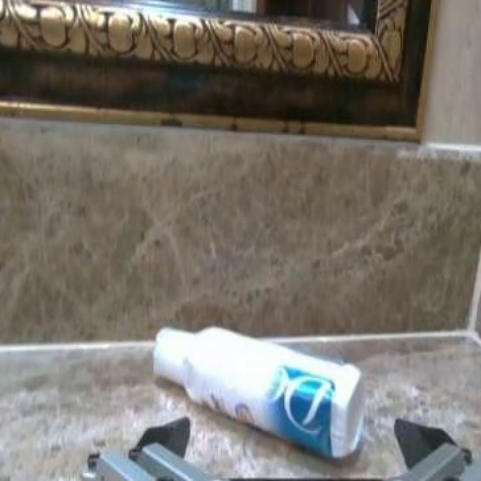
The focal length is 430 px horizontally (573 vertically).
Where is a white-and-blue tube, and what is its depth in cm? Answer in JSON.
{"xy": [259, 390], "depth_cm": 24.1}
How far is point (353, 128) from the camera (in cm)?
32.6
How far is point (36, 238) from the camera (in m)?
0.30
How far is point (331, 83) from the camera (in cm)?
30.8
